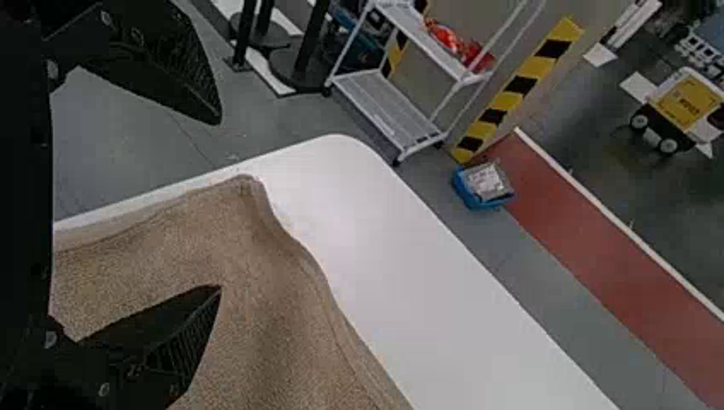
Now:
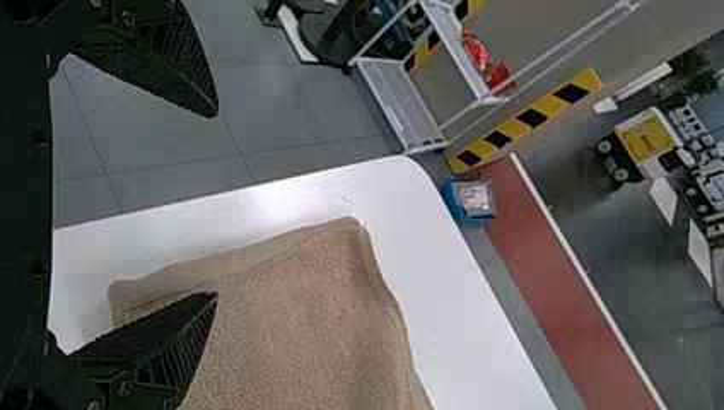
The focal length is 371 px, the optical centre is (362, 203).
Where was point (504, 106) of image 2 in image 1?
[489, 82]
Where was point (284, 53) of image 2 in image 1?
[260, 93]
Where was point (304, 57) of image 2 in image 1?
[281, 91]
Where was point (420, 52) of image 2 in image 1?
[393, 54]
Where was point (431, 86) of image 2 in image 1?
[412, 84]
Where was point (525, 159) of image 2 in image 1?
[531, 131]
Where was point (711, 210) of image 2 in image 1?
out of view
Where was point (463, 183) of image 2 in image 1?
[470, 169]
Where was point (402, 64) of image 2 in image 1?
[379, 71]
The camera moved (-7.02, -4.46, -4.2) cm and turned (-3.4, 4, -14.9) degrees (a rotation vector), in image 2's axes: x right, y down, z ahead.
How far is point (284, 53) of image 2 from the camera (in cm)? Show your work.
Match in image 1: (260, 93)
Lens distortion: small
Corrected for the turn = (260, 93) rotated by (3.4, -4, 14.9) degrees = (266, 39)
Shift in x = 266 - 284 = -18 px
Pixels from centre = 266 - 362 = -96 px
Depth = (focal length * move right - pixels from centre * move ahead) / shift = (371 * (-7.02) - (-96) * (-4.2)) / (-18) = (-2604.42 - 403.2) / (-18) = -3007.62 / (-18) = 167.1 cm
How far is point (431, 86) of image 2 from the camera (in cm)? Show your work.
Match in image 1: (412, 84)
Lens distortion: small
Corrected for the turn = (412, 84) rotated by (3.4, -4, 14.9) degrees = (419, 75)
Shift in x = 419 - 431 = -12 px
Pixels from centre = 419 - 362 = 57 px
Depth = (focal length * move right - pixels from centre * move ahead) / shift = (371 * (-7.02) - 57 * (-4.2)) / (-12) = (-2604.42 - (-239.4)) / (-12) = -2365.02 / (-12) = 197.1 cm
